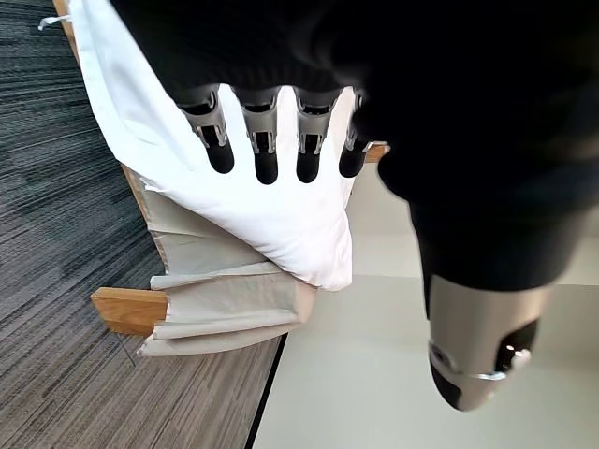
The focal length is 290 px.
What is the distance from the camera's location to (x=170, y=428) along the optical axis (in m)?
0.919

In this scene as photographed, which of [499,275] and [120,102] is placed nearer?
[499,275]

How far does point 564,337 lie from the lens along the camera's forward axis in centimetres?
137.0

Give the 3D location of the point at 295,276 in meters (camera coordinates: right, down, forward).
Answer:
(-0.020, 0.064, 0.531)

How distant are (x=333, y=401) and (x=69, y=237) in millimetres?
1183

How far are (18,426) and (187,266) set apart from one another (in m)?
0.439

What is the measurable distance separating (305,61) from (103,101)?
0.378 m

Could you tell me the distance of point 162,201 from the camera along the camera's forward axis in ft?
1.572

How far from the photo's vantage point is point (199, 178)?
39.2cm

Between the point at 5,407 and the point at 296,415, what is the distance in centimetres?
103.8

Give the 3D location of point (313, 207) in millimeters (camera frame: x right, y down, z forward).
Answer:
(12, -57, 489)

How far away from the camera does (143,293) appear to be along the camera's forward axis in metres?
0.655

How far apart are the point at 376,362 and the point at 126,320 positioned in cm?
111.9

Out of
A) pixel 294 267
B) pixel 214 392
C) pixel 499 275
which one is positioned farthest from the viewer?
pixel 214 392

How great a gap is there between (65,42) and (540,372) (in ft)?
6.363

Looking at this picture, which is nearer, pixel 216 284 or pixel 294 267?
pixel 294 267

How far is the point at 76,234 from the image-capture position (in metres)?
0.631

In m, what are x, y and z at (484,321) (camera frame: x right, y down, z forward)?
(0.044, 0.020, 0.073)

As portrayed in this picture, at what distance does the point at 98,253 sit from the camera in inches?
26.81

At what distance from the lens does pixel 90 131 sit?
0.648 metres

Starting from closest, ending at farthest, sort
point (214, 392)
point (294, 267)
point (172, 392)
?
point (294, 267) → point (172, 392) → point (214, 392)

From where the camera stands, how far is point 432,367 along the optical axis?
0.096 m

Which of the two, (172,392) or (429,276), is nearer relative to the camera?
(429,276)
